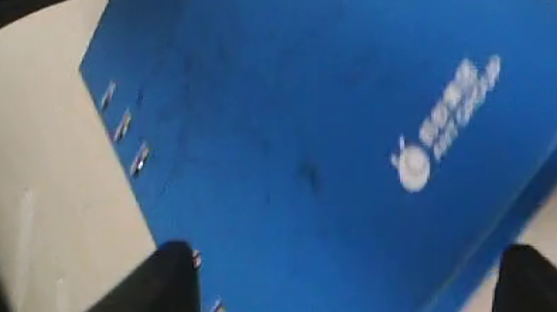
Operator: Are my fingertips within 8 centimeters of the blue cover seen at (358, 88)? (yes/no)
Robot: yes
